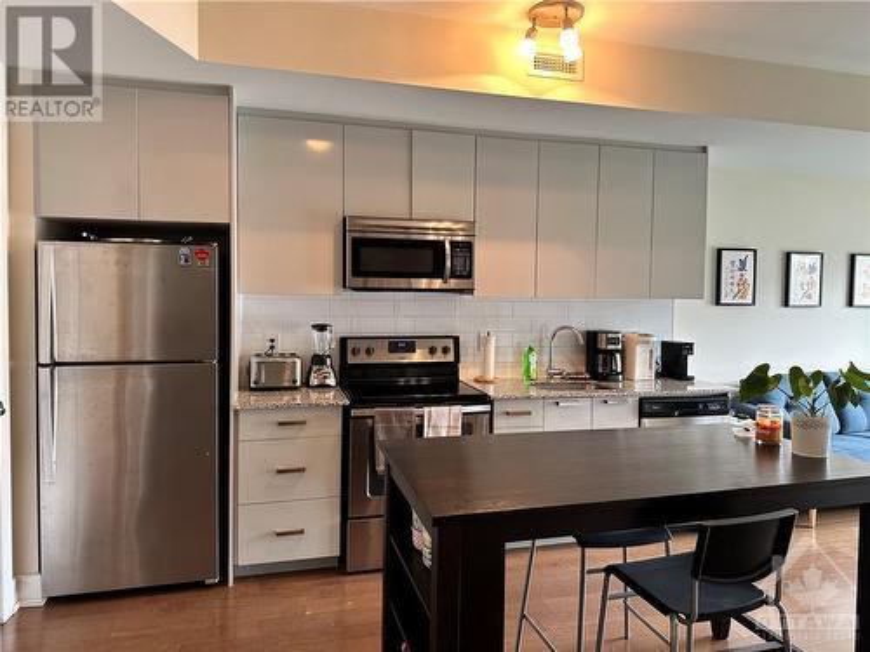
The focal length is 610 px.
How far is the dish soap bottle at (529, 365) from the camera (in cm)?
392.2
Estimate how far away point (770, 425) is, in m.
2.205
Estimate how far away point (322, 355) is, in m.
3.480
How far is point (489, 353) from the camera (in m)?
3.816
